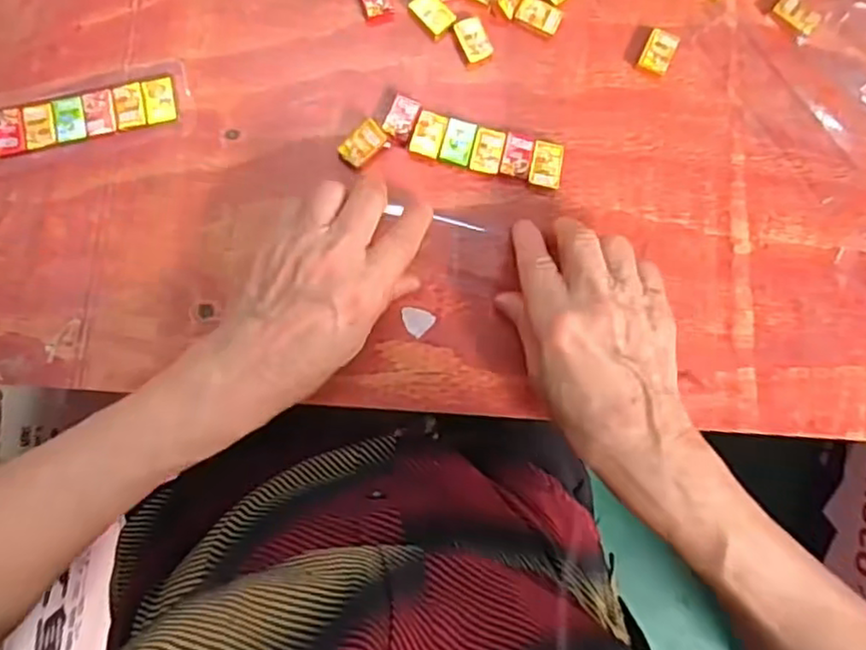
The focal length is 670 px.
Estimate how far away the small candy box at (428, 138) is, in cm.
38.5
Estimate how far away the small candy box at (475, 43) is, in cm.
39.3
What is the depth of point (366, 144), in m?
0.373
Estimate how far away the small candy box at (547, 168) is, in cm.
38.3
